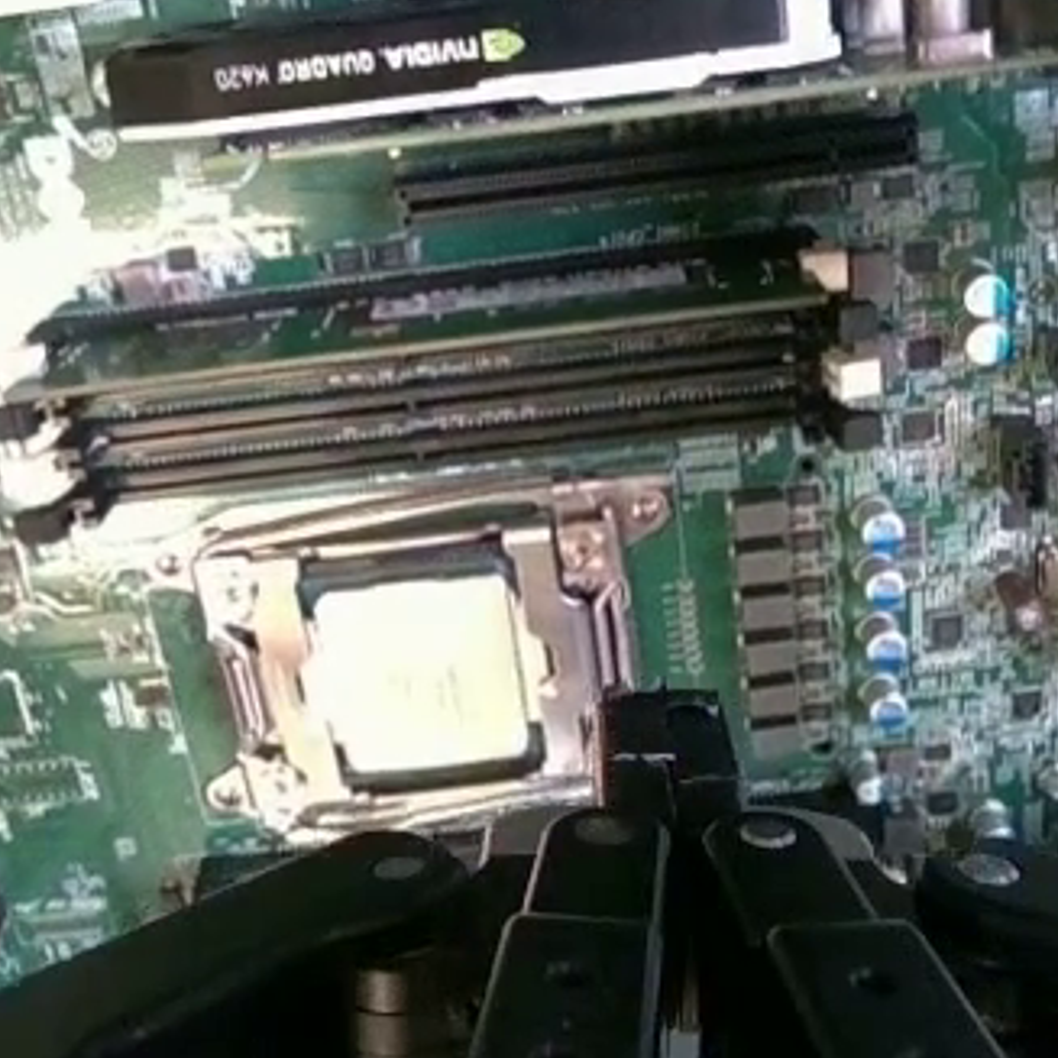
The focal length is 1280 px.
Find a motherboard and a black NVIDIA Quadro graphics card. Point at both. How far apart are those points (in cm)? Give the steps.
Motherboard: pixel (386, 131), depth ~ 15.2 cm
Black NVIDIA Quadro graphics card: pixel (493, 56), depth ~ 14.9 cm
Offset across the image ~ 1.5 cm
Depth offset = 15.2 - 14.9 = 0.3 cm
Distance = sqrt(offset across the image**2 + depth offset**2) = sqrt(1.5**2 + 0.3**2) = 1.5 cm
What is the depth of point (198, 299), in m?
0.232
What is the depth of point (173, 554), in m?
0.249
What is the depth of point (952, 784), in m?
0.272
